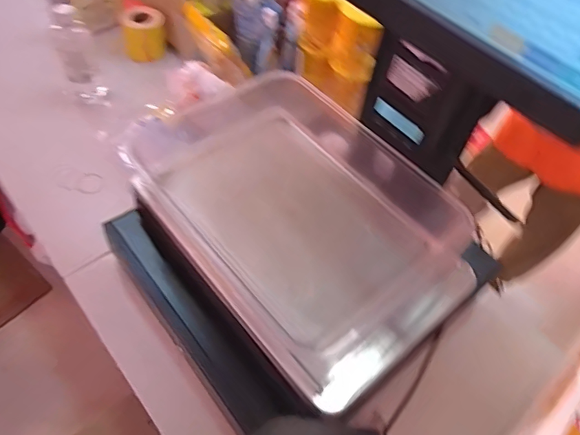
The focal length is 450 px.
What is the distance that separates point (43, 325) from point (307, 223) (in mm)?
1111

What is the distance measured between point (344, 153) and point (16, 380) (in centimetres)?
117.2

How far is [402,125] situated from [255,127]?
0.205 m

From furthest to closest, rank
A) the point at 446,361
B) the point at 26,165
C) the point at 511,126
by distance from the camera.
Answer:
the point at 511,126, the point at 26,165, the point at 446,361

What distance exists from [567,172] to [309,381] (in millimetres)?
941

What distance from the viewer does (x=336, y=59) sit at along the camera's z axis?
83.8 centimetres

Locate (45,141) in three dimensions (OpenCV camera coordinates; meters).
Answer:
(-0.481, -0.149, 0.876)

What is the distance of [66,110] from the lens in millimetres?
866

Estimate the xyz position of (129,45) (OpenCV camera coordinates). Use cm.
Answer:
(-32.7, -35.1, 90.8)

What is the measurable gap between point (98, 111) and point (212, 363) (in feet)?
1.894

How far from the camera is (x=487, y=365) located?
67.2cm

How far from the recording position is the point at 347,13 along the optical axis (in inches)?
29.90

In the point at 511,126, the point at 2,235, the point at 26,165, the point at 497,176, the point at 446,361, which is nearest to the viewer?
the point at 446,361

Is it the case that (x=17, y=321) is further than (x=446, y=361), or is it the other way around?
(x=17, y=321)

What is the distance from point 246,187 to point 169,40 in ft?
1.723

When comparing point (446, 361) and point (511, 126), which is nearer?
point (446, 361)

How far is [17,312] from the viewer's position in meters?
1.341

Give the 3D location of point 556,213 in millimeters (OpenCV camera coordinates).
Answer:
(706, -12, 1182)

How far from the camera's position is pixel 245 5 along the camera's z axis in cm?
86.7

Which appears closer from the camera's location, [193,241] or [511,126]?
[193,241]

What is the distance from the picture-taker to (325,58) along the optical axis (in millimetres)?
839

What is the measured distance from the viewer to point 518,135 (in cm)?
106.2

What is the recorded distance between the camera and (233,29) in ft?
3.042
